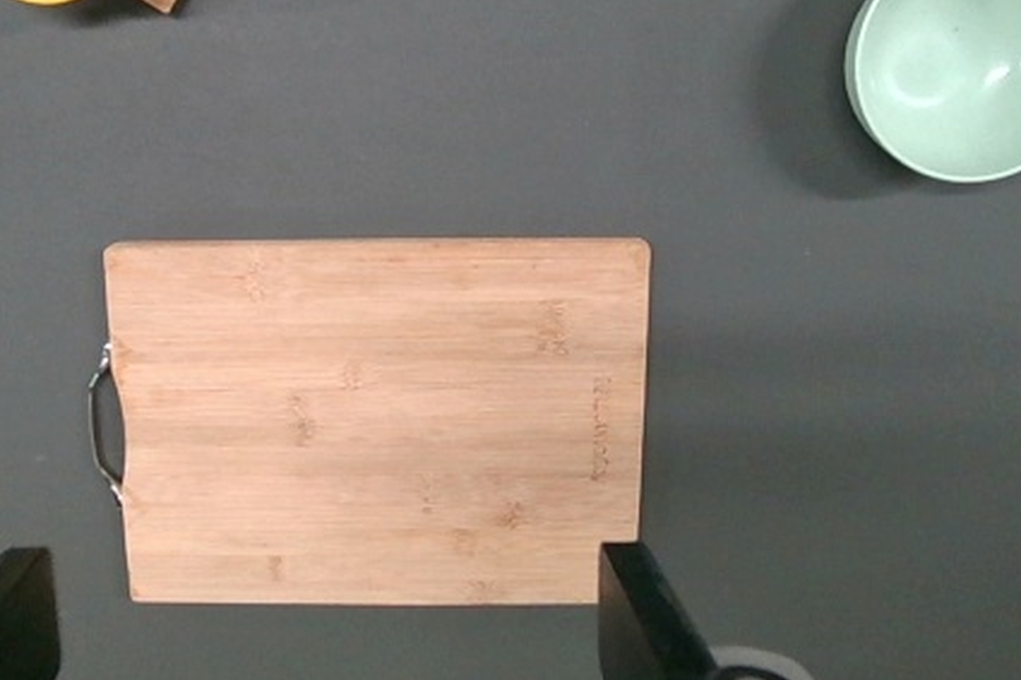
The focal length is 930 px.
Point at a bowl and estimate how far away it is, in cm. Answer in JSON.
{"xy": [976, 49], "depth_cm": 53.7}
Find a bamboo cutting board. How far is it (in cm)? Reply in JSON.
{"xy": [399, 421], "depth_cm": 58.3}
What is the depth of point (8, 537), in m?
0.617
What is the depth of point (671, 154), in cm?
56.1
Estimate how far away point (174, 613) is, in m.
0.624
